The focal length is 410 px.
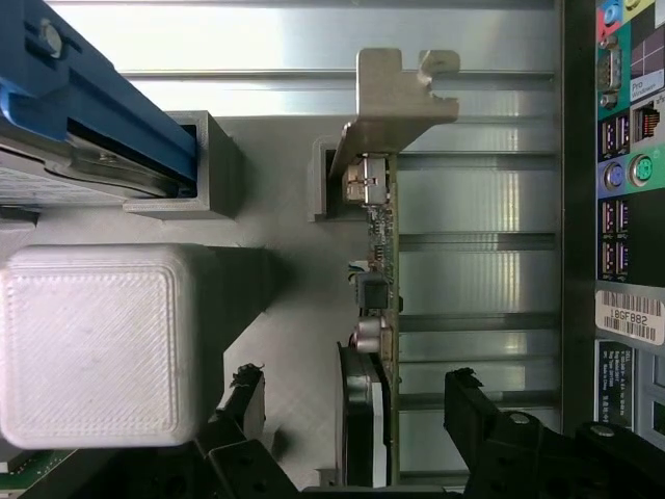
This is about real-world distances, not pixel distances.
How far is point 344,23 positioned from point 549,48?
101mm

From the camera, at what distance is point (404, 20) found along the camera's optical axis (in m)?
0.20

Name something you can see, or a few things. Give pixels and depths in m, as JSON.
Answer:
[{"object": "pale ribbed block", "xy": [99, 344], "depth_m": 0.054}, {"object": "gpu", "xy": [379, 261], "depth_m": 0.134}]

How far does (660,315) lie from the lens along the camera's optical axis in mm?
152

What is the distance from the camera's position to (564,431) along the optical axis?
0.620ft

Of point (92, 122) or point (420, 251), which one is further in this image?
point (420, 251)

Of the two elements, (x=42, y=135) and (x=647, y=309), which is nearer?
(x=42, y=135)

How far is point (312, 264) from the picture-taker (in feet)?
0.65

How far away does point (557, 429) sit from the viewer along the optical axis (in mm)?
200

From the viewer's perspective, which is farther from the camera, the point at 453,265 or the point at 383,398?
the point at 453,265

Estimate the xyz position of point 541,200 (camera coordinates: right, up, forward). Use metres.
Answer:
(0.104, 0.027, 0.201)

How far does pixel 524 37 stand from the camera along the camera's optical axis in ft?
0.65

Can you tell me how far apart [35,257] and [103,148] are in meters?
0.05

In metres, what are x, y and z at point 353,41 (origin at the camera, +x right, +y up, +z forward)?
(0.011, 0.104, 0.199)

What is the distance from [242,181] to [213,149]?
0.122 feet

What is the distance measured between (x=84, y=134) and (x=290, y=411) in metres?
0.15

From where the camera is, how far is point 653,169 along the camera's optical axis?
15.4 centimetres

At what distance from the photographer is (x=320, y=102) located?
0.20 m
